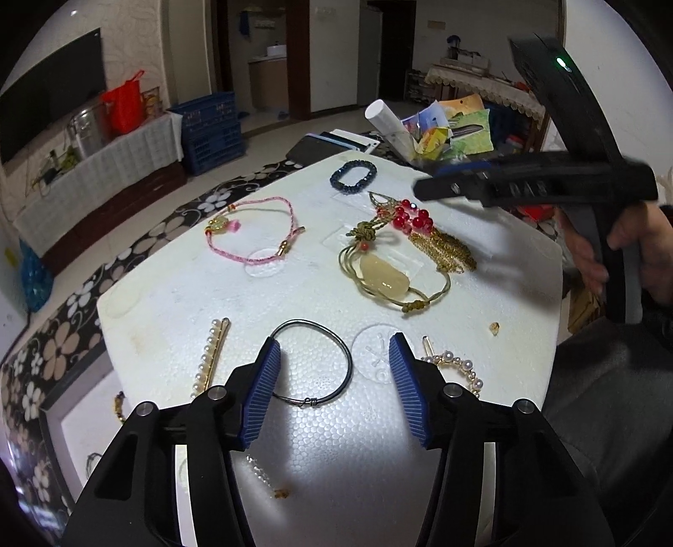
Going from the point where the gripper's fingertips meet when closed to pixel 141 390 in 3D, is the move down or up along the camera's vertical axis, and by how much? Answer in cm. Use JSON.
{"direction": "down", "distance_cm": 2.8}

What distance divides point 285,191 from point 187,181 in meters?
1.586

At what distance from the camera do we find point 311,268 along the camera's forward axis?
0.166 m

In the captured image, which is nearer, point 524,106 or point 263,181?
point 263,181

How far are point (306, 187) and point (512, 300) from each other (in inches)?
8.01

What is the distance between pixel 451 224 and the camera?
202mm

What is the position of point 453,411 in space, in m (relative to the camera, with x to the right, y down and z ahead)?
(0.036, 0.041, 0.067)

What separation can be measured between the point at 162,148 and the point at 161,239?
1254 millimetres

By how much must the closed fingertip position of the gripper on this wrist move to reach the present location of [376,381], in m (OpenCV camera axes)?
(0.019, 0.015, -0.013)

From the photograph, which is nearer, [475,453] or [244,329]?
[475,453]

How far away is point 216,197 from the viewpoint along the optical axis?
1.351ft

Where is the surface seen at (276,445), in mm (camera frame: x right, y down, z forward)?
(-27, 74, 95)

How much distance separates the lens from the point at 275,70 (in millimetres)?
2122

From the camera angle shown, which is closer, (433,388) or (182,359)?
(433,388)

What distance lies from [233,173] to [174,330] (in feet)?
5.203

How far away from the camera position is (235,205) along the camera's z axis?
0.211 m

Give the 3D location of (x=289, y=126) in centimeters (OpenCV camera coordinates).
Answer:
(-46.3, -148.4, 218.3)

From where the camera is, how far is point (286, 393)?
11.2cm

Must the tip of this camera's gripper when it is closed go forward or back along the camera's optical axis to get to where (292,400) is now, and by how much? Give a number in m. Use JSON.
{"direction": "back", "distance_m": 0.022}

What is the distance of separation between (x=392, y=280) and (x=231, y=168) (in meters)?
1.694

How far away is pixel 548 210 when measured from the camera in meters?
0.374

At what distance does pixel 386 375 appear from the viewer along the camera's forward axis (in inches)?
4.69

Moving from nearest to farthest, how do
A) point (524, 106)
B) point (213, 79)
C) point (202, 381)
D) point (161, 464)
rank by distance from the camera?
1. point (161, 464)
2. point (202, 381)
3. point (213, 79)
4. point (524, 106)

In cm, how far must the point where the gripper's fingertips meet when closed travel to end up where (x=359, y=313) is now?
2.4

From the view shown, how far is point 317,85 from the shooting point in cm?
208.7

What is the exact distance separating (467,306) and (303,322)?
0.327 feet

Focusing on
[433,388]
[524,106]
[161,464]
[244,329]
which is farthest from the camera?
[524,106]
